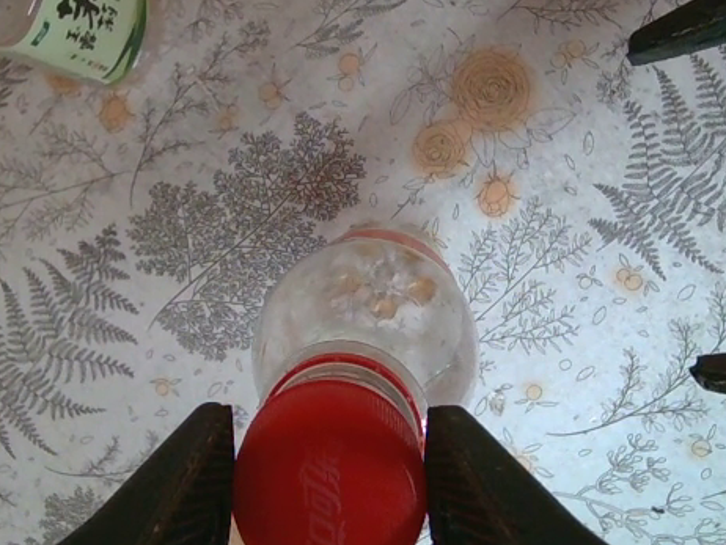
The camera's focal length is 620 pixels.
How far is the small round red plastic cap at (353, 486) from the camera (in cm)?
8.8
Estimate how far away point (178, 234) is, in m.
0.354
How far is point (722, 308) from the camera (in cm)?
31.4
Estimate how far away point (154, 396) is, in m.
0.359
